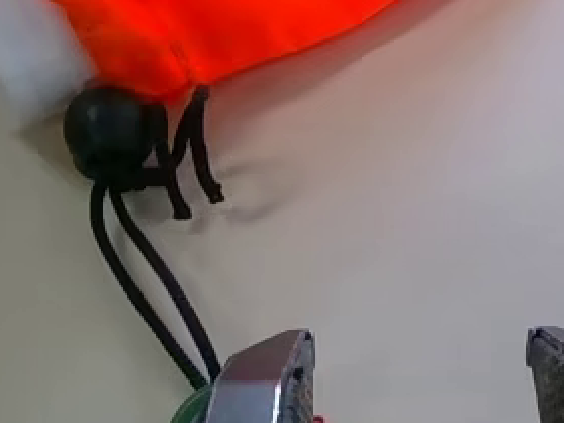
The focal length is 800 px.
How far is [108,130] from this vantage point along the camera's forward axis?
160 millimetres

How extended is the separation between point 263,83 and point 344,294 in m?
0.058

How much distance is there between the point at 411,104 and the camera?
0.581ft

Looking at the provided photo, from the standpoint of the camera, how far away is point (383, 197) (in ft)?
0.536

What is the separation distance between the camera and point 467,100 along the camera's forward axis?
0.577 feet

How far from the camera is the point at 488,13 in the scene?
190 millimetres

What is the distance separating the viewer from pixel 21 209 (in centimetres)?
17.5

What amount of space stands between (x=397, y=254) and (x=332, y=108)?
0.133 feet

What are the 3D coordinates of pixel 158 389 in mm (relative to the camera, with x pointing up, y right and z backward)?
(-32, -22, -146)

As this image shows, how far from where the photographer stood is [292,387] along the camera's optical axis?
7.9 cm

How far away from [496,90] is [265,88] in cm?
5.1

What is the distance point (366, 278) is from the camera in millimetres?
152

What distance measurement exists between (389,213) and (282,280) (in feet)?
0.084

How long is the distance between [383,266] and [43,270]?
6.8 centimetres

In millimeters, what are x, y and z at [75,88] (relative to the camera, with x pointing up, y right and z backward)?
(25, -42, -173)

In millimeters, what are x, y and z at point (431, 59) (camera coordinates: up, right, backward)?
(34, 34, -184)

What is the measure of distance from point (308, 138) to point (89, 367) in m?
0.066

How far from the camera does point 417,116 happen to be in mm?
175
